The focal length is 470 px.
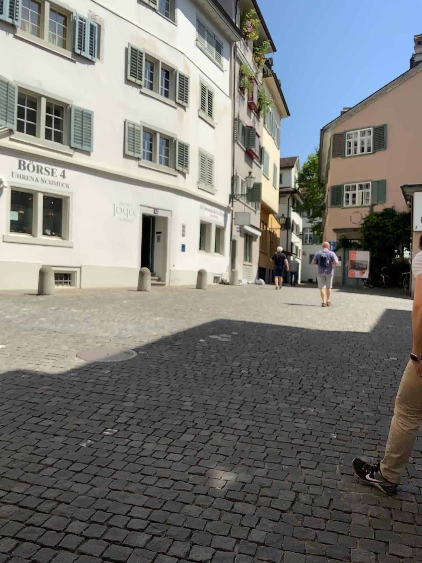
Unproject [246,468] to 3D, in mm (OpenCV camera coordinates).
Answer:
(218, 1197, 2996)

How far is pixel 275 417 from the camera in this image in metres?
3.89

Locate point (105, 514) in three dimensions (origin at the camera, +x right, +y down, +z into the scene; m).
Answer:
(-0.55, 1.22, 2.46)

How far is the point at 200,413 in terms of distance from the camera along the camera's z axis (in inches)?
156

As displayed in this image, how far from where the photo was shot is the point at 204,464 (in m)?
3.04

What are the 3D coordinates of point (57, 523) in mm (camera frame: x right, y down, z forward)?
(-778, 1225, 2373)

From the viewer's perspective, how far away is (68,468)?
2.93 meters

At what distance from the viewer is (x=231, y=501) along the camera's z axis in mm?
2611

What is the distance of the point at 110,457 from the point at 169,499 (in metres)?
0.64

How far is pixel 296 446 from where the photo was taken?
131 inches

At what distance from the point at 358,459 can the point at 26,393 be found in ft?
9.72

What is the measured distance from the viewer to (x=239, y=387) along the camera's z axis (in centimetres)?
472

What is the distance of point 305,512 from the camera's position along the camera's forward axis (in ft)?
8.27

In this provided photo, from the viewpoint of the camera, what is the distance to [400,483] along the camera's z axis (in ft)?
9.01
